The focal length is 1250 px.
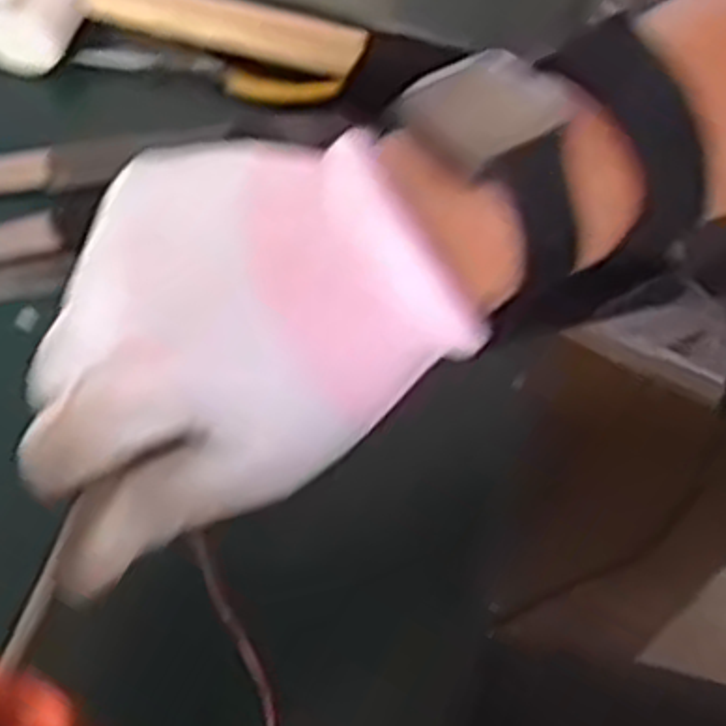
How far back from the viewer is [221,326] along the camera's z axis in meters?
0.31

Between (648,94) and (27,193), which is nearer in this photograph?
(648,94)

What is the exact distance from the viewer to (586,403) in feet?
3.03

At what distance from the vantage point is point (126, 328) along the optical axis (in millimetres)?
310

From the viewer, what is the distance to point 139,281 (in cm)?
31.4

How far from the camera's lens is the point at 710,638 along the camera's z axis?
1.32 metres

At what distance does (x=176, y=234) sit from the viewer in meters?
0.32

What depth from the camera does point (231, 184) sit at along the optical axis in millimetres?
335

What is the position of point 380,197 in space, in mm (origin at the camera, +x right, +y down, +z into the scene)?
(4, -43, 320)

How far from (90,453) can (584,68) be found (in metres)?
0.17

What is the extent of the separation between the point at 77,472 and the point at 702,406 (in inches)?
27.31

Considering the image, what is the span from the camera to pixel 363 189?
0.32 meters

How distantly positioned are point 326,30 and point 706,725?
0.38 metres

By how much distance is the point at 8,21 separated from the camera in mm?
555

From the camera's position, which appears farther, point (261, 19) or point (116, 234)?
point (261, 19)

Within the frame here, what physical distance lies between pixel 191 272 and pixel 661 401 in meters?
0.68

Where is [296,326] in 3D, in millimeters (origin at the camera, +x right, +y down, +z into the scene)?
(-17, -9, 314)

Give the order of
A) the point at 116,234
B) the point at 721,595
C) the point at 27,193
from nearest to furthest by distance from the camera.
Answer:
the point at 116,234, the point at 27,193, the point at 721,595

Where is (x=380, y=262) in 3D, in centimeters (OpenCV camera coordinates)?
(0.4, -2.5, 31.7)

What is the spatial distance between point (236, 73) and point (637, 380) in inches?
18.19

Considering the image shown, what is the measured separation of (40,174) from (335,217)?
0.25 m

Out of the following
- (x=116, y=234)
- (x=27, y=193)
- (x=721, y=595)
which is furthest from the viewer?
(x=721, y=595)
